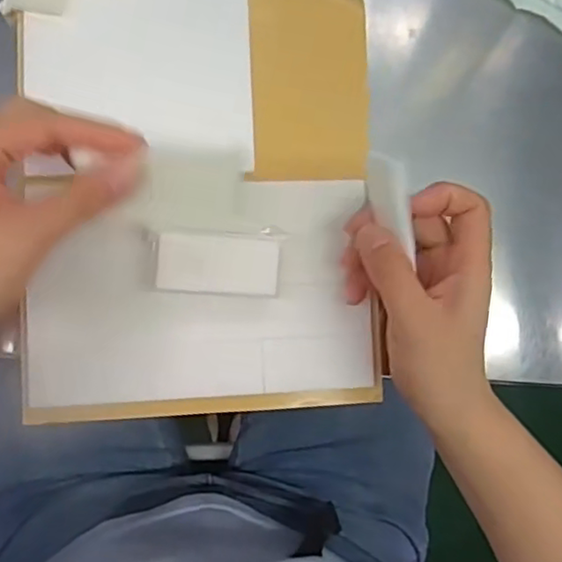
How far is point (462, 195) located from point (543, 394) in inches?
54.04

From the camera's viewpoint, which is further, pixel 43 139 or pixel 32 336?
pixel 32 336

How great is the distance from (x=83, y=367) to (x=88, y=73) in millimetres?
179

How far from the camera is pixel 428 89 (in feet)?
2.42

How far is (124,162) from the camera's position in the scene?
0.951ft

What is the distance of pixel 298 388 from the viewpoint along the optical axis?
0.40m

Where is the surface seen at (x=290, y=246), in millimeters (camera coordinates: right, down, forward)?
(6, -23, 405)

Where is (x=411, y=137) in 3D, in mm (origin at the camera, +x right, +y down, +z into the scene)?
(166, -182, 794)

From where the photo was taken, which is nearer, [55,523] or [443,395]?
[443,395]

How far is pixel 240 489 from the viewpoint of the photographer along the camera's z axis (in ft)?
1.77

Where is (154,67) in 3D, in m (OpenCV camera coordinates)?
(-0.079, -0.134, 0.386)

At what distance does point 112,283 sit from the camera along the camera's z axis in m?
0.38

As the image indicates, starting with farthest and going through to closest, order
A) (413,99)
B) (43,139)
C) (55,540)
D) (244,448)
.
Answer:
1. (413,99)
2. (244,448)
3. (55,540)
4. (43,139)

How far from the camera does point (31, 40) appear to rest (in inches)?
14.54

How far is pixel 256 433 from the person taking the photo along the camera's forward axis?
607mm

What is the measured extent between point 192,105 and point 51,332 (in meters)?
0.16

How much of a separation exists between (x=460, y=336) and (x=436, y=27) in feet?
1.54

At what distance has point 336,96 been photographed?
40.8cm

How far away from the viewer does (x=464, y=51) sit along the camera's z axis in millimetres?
682

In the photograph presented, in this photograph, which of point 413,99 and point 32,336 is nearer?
point 32,336

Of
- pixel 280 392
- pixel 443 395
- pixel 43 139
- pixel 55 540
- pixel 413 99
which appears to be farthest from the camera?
pixel 413 99

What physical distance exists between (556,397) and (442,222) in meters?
1.36

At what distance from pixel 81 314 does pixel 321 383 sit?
0.495ft
